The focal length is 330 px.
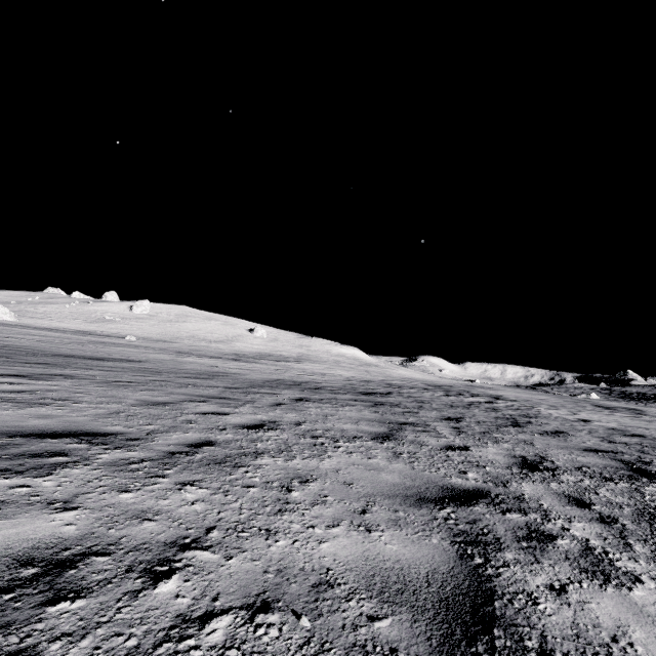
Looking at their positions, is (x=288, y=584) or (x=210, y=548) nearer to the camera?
(x=288, y=584)

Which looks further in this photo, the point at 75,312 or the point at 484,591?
the point at 75,312

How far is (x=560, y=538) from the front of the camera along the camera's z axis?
2521 mm

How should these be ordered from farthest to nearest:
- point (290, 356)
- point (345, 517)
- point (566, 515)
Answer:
point (290, 356), point (566, 515), point (345, 517)

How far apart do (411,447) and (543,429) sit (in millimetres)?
6320

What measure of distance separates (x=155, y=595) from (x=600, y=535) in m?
3.26

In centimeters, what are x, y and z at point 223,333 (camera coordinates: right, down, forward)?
(-2117, 115, 6675)

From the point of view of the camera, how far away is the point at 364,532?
2.23 m

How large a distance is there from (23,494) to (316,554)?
1941mm

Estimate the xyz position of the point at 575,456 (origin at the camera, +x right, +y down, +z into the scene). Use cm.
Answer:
(446, 232, 591)

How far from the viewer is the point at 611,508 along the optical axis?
3361mm

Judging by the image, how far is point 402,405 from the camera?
11.0 metres

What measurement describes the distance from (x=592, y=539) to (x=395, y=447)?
257 centimetres

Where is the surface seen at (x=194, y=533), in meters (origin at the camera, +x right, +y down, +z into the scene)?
(-0.79, 1.22, 1.95)

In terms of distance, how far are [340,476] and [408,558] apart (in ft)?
4.52

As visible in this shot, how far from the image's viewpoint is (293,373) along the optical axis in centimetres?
2262

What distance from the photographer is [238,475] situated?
2.97 metres

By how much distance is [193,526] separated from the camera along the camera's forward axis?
203cm

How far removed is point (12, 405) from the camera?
452 centimetres

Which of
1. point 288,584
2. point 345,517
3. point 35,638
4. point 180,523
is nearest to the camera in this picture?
point 35,638

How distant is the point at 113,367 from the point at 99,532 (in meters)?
11.8

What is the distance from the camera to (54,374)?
26.5ft

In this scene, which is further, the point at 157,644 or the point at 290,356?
the point at 290,356
